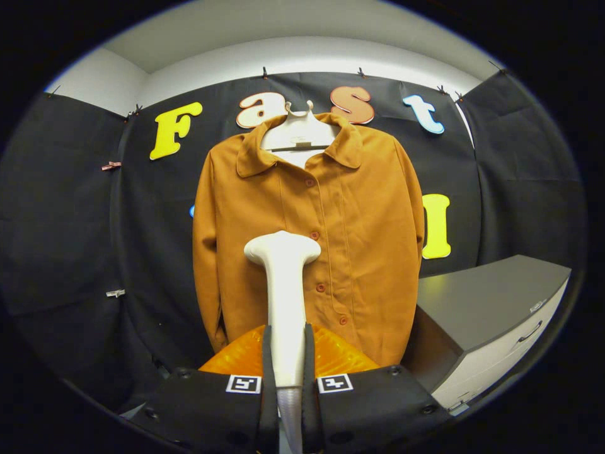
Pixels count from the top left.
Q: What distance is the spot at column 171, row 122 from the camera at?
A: Approx. 0.716m
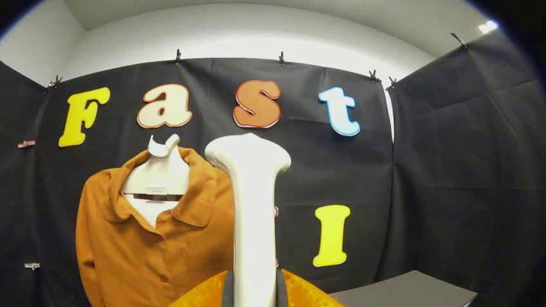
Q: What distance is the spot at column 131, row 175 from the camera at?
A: Approx. 0.351m
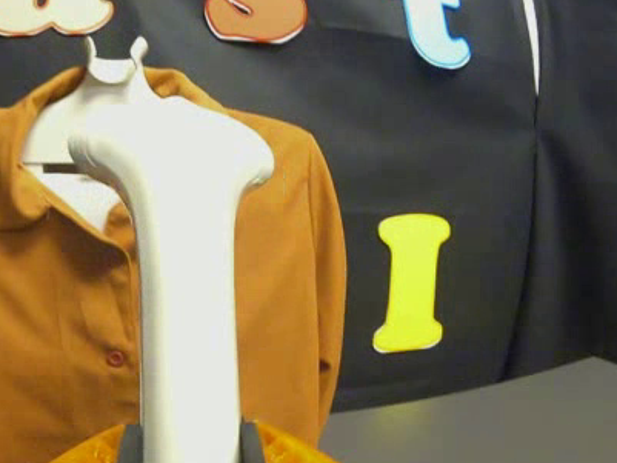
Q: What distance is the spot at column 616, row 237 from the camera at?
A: Approx. 0.921m
